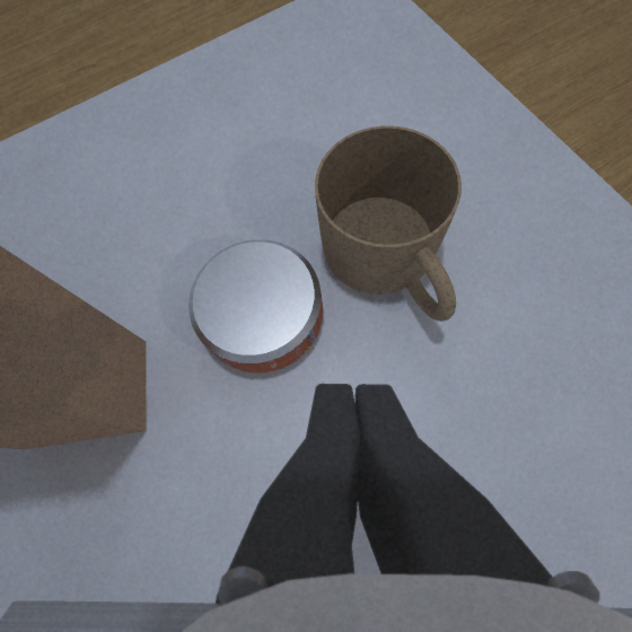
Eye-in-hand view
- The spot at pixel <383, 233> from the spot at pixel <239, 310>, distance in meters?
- ~0.12 m
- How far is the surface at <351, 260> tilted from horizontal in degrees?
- ~89°
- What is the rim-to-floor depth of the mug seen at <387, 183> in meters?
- ~0.07 m
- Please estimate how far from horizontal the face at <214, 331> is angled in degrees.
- ~0°
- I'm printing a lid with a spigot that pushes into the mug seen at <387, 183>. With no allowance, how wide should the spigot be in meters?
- ~0.08 m
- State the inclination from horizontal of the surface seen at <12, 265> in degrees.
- ~90°
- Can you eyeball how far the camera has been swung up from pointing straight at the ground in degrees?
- ~20°
